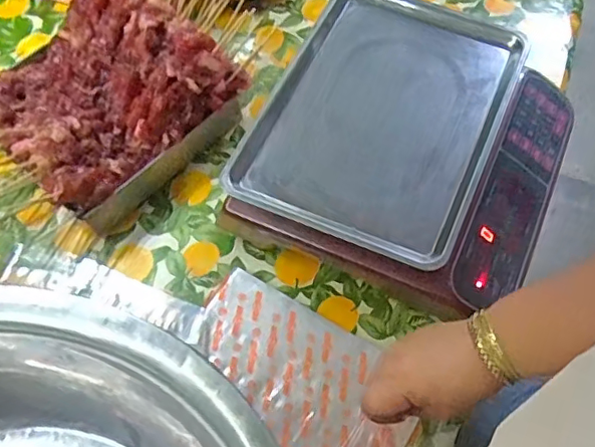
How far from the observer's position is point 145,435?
0.551 meters

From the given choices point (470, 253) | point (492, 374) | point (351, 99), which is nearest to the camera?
point (492, 374)

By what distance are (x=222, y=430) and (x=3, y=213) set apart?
1.425ft

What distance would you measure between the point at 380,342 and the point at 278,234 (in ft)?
0.510

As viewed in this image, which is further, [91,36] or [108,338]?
[91,36]

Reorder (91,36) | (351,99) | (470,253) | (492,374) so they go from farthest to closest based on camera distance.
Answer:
(91,36), (351,99), (470,253), (492,374)

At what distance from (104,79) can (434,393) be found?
1.672 ft

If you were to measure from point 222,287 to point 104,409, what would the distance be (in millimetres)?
159

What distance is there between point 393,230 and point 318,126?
0.147m

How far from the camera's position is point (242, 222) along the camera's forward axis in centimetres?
61.2

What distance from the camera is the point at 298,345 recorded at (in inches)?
23.22

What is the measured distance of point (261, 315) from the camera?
0.610 metres

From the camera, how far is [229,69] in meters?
0.672

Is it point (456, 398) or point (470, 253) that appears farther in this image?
point (470, 253)

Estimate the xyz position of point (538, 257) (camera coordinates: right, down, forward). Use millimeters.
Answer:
(634, 90, 1412)

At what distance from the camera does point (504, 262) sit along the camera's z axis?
573 mm

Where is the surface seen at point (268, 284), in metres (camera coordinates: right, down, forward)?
(-0.030, 0.067, 0.628)

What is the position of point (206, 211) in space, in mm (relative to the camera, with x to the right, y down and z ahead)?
(-105, -13, 691)

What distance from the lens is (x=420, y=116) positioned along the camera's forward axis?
0.603 metres

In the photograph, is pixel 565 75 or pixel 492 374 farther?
pixel 565 75

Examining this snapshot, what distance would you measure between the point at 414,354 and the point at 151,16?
0.463m

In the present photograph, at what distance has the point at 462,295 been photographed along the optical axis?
546 mm

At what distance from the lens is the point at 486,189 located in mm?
579
